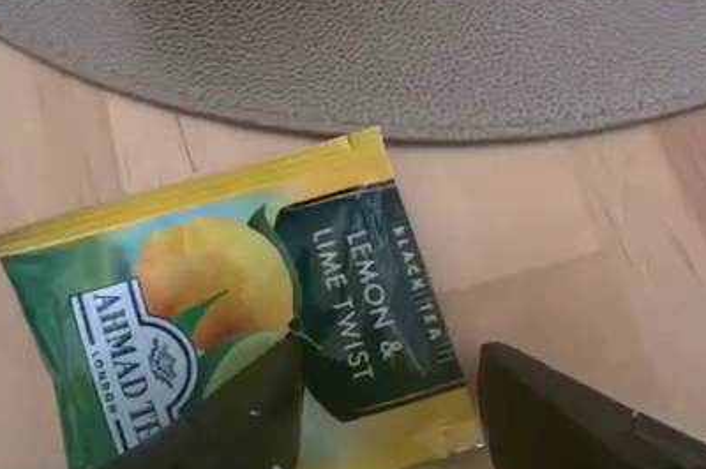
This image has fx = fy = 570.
Query: How far are the tips of the gripper jaws from the yellow-green lemon sachet at (251,337)?
Result: 2.8 cm
